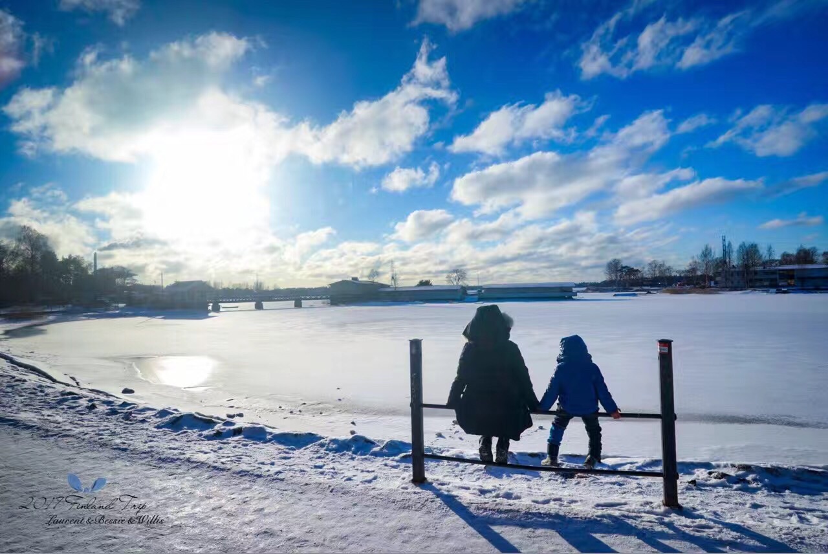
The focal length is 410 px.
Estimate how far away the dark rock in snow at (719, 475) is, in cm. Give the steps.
Endpoints: (708, 475), (731, 475)
Real size: about 25.0 cm
Apparent size = 731 - 708 = 23 px
Depth = focal length * real size / apparent size = 410 * 25.0 / 23 = 445.7 cm
